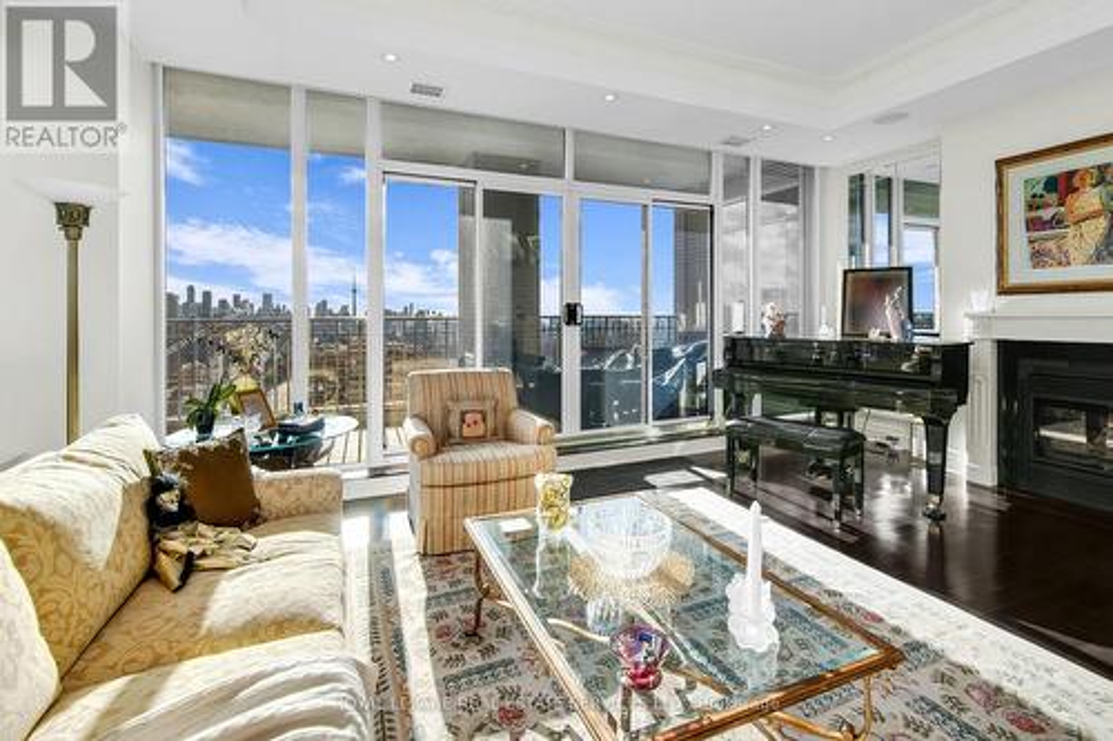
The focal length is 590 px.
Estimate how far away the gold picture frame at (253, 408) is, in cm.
346.3
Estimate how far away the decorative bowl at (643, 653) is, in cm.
133.4
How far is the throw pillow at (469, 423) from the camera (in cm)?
367.2
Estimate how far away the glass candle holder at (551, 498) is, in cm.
237.5
